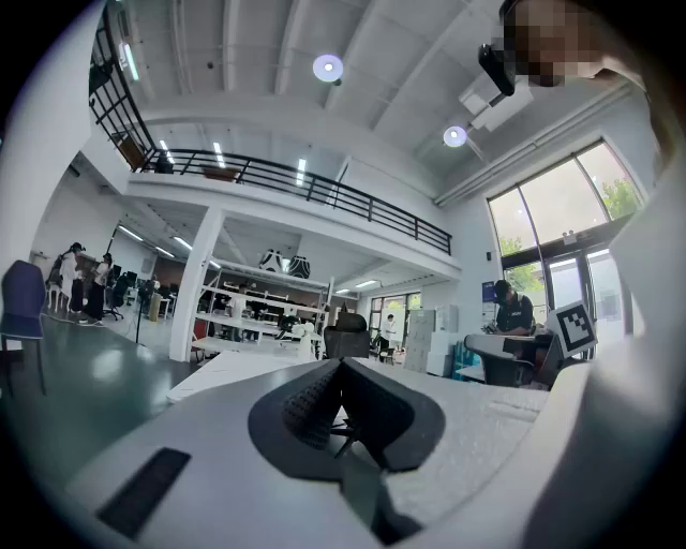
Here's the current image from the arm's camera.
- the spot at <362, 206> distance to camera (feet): 10.8
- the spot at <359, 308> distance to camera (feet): 19.6
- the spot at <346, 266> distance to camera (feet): 15.0
